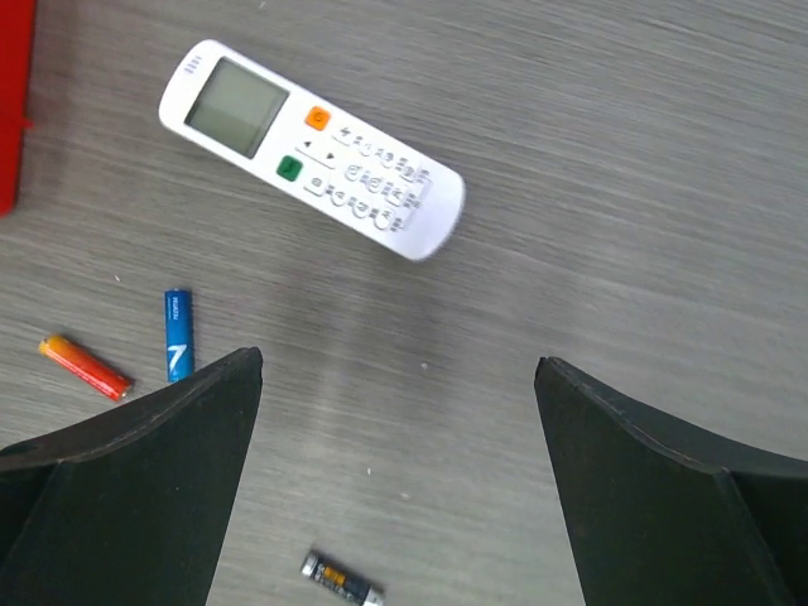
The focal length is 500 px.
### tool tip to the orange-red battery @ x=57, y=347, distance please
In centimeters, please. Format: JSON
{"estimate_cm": 17.3}

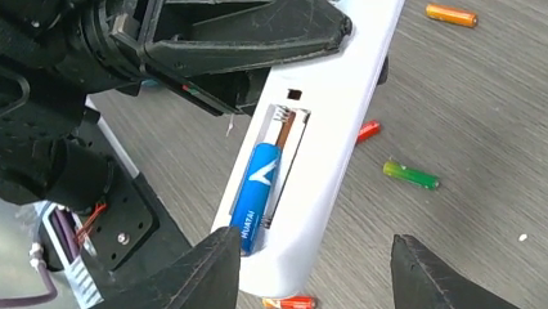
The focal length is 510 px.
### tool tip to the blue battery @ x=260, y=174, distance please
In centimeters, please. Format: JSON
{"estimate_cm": 4.2}

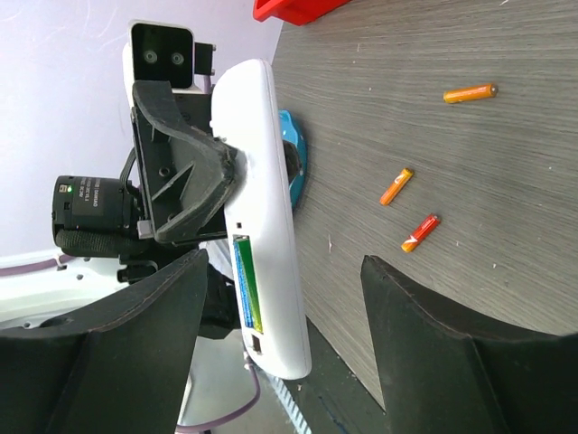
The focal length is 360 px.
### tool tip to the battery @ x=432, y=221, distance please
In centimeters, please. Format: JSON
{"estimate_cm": 19.9}

